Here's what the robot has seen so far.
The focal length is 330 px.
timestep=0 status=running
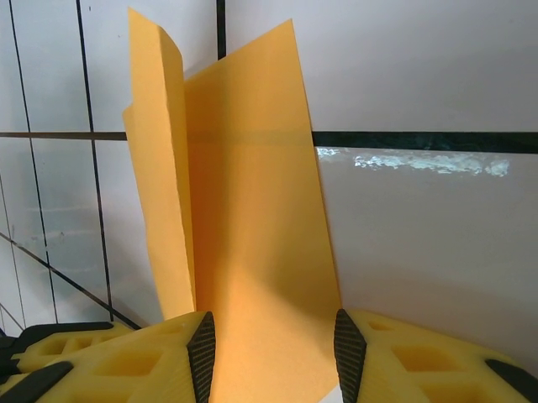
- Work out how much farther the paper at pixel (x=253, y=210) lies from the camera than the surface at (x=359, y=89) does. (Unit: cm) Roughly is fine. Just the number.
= 3
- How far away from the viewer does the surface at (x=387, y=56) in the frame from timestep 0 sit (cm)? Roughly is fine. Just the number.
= 7
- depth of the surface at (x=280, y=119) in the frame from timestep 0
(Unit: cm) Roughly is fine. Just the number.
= 10
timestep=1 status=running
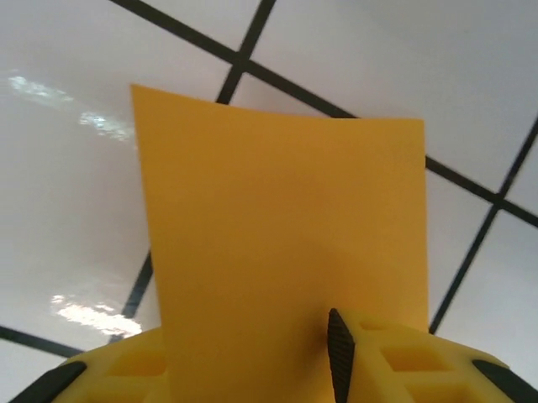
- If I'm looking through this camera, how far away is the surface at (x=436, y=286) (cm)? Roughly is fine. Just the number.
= 12
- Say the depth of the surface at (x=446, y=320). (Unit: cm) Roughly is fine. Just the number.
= 12
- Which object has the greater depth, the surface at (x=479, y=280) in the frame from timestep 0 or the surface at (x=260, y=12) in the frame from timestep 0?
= surface at (x=260, y=12) in the frame from timestep 0
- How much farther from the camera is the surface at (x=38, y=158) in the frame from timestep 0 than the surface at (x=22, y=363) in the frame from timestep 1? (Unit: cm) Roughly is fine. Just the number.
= 13
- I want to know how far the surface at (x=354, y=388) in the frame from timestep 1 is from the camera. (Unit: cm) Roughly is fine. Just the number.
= 7
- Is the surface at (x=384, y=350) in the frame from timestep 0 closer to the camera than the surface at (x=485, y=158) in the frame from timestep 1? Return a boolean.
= true
